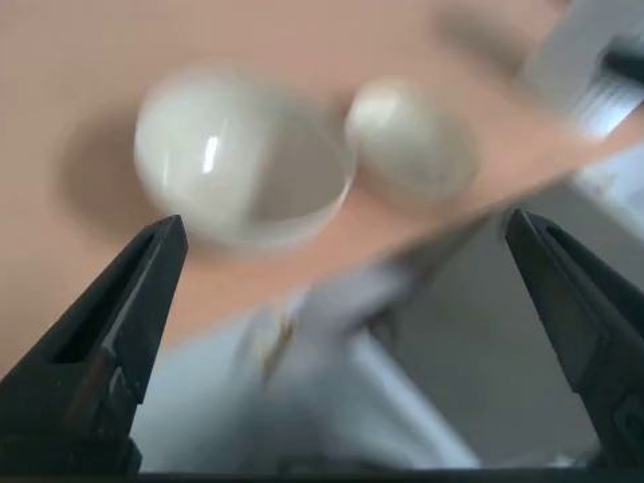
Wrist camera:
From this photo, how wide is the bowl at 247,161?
5.2 inches
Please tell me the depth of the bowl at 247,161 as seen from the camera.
13.2 inches
